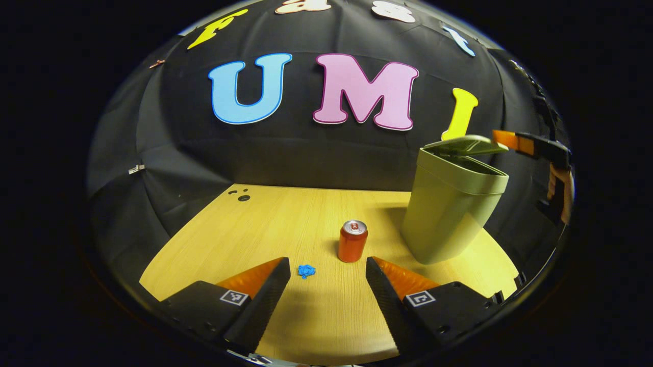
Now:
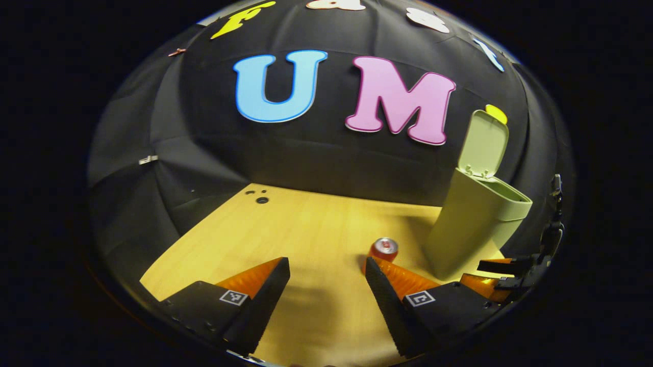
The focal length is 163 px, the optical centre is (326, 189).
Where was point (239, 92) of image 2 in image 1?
[214, 98]
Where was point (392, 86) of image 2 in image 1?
[354, 79]
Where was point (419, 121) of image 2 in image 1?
[384, 109]
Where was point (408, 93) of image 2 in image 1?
[371, 83]
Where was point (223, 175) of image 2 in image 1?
[206, 177]
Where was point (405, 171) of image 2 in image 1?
[377, 159]
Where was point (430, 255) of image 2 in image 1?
[407, 236]
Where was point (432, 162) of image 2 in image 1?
[403, 148]
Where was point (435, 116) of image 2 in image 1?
[399, 103]
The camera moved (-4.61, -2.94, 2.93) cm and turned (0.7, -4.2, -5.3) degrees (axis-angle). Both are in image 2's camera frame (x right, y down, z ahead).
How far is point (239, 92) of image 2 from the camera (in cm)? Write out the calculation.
Same point in image 1: (214, 98)
Lens distortion: too large to triangulate
Depth ≈ 44.6 cm
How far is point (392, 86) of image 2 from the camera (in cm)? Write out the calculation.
Same point in image 1: (354, 79)
Lens distortion: too large to triangulate
Depth ≈ 39.9 cm
